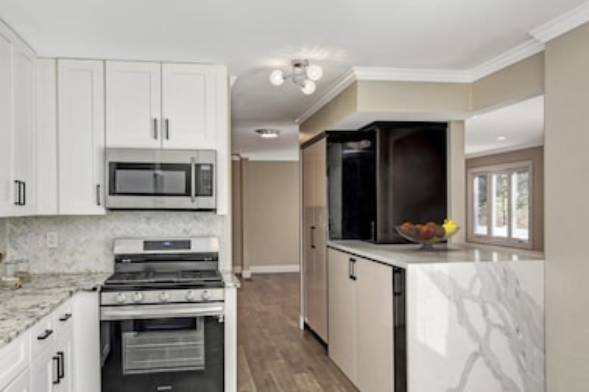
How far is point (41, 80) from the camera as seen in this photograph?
3218 mm

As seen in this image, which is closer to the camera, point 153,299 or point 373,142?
point 153,299

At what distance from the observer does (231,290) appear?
3.13m

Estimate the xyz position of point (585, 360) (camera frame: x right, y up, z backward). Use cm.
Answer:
(148, -84, -264)

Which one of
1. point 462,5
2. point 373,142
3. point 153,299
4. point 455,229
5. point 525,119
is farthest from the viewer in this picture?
point 525,119

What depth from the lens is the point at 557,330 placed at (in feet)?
9.34

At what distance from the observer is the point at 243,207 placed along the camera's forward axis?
9807mm

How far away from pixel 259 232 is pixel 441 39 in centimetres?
728

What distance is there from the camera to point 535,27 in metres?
2.84

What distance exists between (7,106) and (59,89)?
63 centimetres

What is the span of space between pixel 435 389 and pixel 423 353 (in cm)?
21

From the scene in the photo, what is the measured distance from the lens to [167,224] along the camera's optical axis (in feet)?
12.2

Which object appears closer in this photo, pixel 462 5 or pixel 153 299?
pixel 462 5

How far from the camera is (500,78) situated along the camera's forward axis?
3.51m

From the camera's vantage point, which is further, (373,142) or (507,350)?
(373,142)

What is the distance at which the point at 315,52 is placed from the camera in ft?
10.5

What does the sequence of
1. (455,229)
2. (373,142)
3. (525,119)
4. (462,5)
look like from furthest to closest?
(525,119), (373,142), (455,229), (462,5)

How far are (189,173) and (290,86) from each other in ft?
4.07

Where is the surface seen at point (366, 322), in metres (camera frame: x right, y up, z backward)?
(0.49, -0.86, -3.45)

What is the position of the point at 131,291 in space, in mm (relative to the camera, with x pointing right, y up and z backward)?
(-974, -570, -2969)

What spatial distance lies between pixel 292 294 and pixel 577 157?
5.40 meters

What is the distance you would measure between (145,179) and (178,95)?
62 cm

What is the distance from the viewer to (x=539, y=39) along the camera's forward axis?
9.60ft
